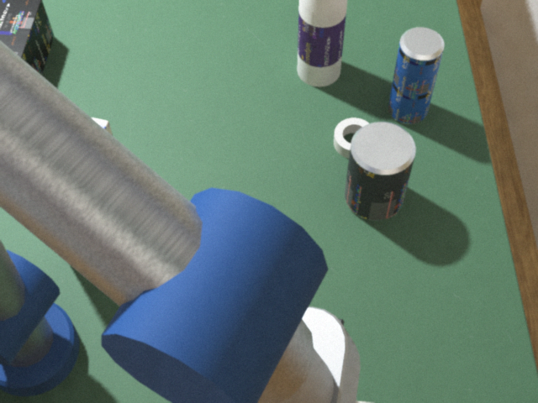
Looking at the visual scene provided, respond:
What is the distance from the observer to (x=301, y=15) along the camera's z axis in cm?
102.2

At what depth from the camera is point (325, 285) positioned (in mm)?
957

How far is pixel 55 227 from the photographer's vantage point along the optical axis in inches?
14.69

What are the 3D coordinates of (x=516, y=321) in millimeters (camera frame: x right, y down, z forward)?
(283, 138, 930)

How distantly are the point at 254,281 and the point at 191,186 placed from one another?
2.191ft

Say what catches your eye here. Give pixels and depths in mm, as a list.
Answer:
- can [378, 170]: 910 mm

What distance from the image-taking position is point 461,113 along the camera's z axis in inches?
42.78

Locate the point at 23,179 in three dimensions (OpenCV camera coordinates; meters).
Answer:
(-0.111, -0.010, 0.368)

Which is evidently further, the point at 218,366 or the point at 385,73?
the point at 385,73

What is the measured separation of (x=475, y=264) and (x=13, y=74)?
70.8 cm

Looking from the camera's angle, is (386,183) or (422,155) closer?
(386,183)

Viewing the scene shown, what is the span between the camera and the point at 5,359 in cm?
78.1

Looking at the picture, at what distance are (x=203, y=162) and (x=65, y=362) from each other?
1.026 ft

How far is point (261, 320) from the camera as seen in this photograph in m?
0.37

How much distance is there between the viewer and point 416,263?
0.97 metres

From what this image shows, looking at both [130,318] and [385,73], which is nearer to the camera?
[130,318]

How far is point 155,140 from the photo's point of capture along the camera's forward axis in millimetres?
1069

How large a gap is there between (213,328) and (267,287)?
0.03 meters
